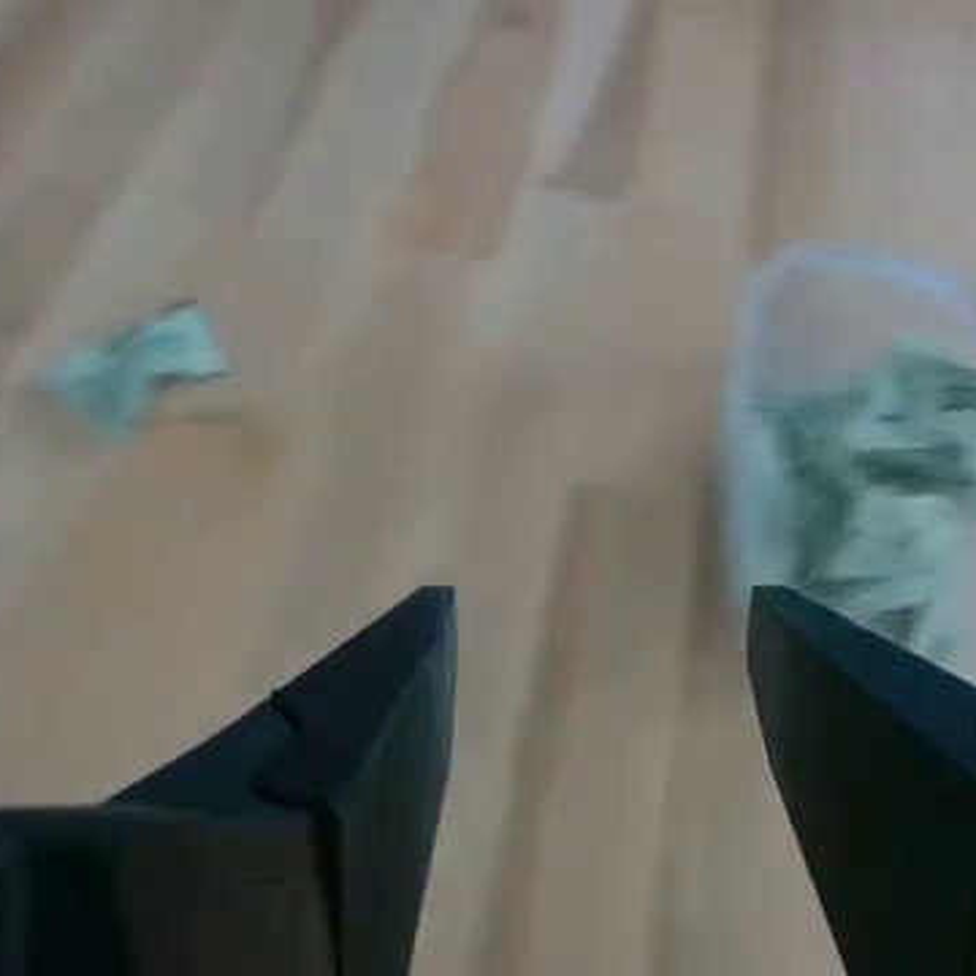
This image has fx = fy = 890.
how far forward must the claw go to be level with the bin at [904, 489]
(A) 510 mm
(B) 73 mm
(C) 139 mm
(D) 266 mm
C
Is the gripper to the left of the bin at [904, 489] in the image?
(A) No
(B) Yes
B
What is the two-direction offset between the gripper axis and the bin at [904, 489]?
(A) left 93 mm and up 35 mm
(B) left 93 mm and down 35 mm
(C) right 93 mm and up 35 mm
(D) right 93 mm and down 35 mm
D
